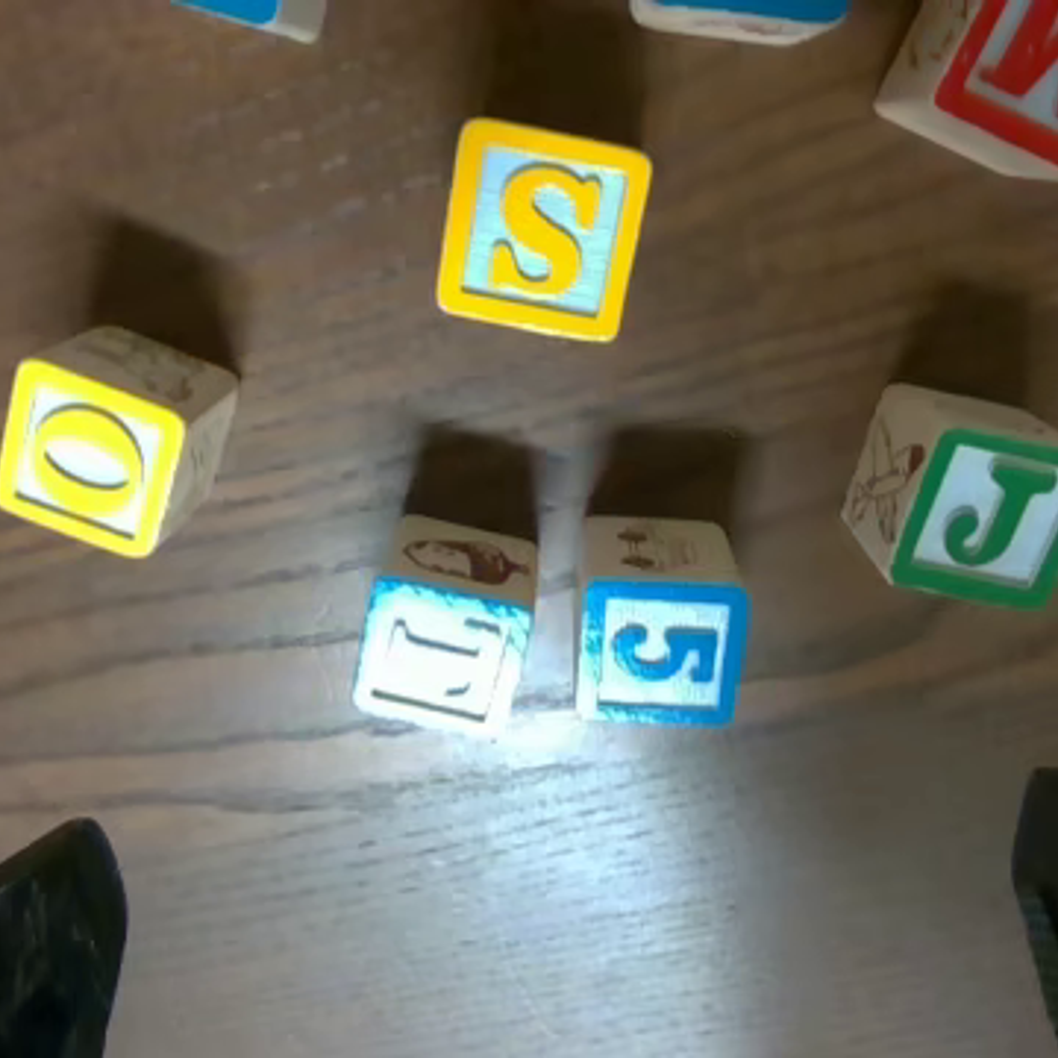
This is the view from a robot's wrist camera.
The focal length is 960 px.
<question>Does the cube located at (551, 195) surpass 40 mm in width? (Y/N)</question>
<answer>N</answer>
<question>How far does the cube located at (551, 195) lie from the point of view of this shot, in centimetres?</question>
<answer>approx. 15 cm</answer>
